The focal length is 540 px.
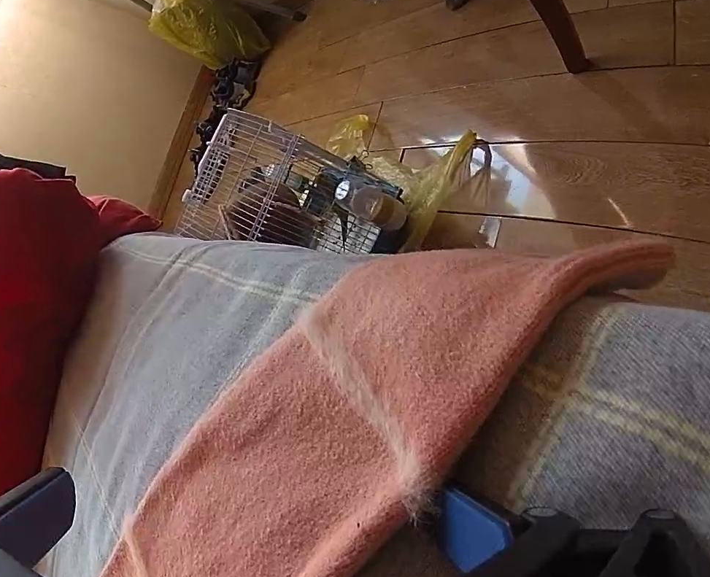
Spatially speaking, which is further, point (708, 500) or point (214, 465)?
point (214, 465)

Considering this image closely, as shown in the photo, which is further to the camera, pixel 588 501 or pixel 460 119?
pixel 460 119

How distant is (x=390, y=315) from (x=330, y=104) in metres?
1.29

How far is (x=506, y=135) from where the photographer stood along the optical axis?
864mm

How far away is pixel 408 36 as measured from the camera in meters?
1.17

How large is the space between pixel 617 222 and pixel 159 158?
202.6 centimetres

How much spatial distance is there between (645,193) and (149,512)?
2.219 ft

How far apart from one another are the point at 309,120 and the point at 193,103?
3.451 feet

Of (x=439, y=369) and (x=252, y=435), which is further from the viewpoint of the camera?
(x=252, y=435)

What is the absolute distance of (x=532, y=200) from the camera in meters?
0.79

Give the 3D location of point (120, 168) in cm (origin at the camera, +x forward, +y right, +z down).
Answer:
(213.6, -98.1, -53.9)

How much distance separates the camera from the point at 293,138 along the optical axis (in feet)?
2.66

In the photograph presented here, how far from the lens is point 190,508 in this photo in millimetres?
192

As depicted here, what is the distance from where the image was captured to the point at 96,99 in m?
2.03

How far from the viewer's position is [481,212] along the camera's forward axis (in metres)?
0.86

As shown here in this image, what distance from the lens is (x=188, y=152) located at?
86.39 inches

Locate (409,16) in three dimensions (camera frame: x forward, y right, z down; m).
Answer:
(1.186, 0.154, -0.650)

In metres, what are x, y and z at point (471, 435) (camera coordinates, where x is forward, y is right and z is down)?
(0.133, 0.030, 0.037)

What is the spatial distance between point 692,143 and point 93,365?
2.396 feet

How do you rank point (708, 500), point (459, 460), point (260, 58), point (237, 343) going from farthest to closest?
1. point (260, 58)
2. point (237, 343)
3. point (459, 460)
4. point (708, 500)

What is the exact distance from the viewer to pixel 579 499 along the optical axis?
11.1 centimetres

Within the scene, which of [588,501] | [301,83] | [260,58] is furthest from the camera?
[260,58]

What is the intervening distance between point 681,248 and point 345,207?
1.666 feet
